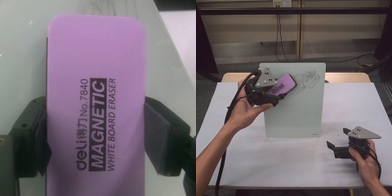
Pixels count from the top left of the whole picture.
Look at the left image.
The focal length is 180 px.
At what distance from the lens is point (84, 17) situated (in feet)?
0.28

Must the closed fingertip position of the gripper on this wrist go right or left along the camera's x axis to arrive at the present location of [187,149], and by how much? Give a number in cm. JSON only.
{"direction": "right", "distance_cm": 3.9}

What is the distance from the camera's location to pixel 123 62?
8.8cm

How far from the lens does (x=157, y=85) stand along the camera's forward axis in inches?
7.55

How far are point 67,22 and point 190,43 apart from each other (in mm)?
405

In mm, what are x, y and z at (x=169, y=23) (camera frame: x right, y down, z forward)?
(180, -191, 476)

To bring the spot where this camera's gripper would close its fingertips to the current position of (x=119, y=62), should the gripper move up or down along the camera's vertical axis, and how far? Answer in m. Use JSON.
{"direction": "up", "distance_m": 0.025}

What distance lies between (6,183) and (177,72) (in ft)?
0.71

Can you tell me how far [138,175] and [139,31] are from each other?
0.231 ft

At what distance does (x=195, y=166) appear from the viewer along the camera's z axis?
2.63 inches

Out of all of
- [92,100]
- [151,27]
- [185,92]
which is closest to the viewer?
[92,100]

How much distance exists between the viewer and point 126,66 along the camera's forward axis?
88 millimetres

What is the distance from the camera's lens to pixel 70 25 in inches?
3.30

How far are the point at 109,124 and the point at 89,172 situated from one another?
2.4cm

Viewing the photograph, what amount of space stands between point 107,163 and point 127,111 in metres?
0.03

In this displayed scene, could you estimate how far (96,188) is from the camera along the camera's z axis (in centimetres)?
8.3

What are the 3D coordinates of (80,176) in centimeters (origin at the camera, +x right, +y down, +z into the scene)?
(-0.8, 3.7, 8.2)

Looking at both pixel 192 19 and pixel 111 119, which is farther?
pixel 192 19

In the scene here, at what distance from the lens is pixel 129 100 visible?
8.7cm

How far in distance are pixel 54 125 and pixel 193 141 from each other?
56 millimetres

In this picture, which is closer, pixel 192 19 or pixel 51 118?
pixel 51 118

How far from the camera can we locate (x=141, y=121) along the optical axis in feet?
0.29

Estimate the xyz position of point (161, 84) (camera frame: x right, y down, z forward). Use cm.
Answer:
(6.6, -1.4, 19.6)

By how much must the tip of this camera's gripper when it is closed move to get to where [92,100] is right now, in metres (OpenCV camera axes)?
(0.002, -0.006, -0.030)

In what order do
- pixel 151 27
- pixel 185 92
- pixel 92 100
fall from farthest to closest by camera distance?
pixel 185 92, pixel 151 27, pixel 92 100

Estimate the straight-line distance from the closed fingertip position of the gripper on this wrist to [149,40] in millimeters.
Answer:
104
